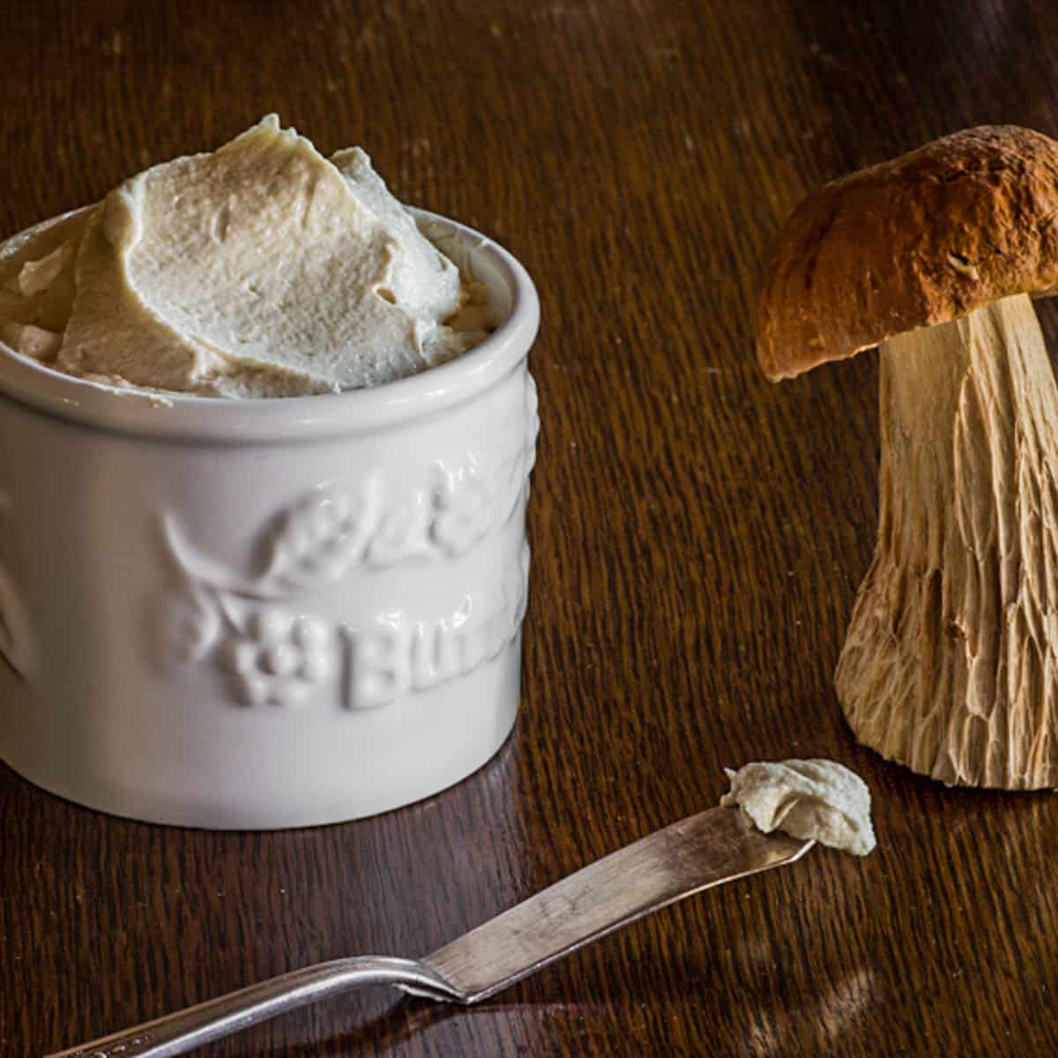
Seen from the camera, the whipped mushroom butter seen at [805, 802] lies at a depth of 19 inches.
